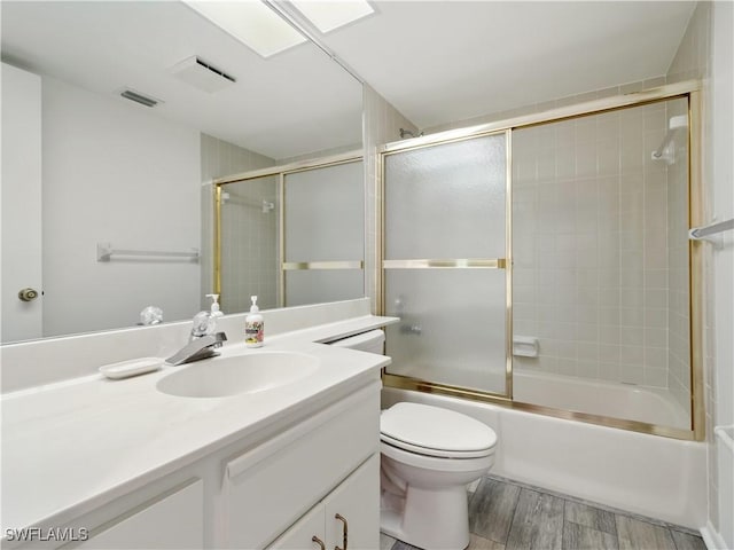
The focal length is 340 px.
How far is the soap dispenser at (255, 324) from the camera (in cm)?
121.1
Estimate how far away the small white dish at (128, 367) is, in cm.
87.7
